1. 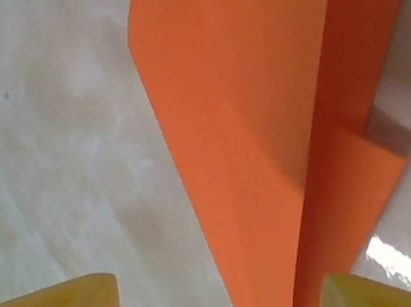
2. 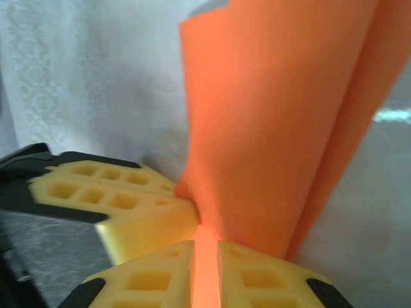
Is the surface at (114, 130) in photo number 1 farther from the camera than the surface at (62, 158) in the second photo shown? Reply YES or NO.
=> YES
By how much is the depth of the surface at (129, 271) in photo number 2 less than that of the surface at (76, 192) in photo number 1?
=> 15.8 cm
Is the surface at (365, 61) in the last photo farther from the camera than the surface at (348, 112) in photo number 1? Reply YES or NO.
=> NO
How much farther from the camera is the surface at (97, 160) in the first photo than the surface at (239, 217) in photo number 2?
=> 12.3 cm
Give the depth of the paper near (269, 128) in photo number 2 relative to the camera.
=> 7.3 cm
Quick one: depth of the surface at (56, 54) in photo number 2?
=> 21.6 cm
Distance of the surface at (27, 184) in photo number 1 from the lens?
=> 25.2 cm
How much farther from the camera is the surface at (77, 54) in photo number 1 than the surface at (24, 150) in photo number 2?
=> 8.3 cm
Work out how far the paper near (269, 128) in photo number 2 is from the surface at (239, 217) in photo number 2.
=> 3.4 cm
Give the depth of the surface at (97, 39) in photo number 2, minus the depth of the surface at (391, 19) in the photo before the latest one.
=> 2.9 cm
